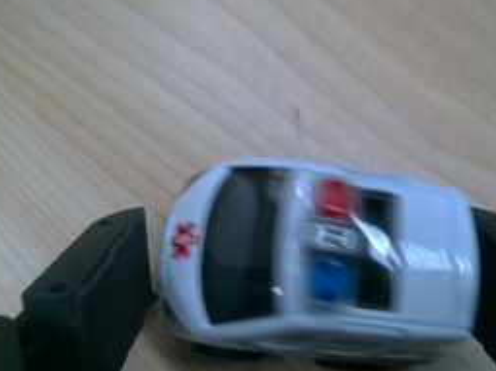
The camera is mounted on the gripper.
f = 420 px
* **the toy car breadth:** 0.055 m.
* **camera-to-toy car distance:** 0.082 m.
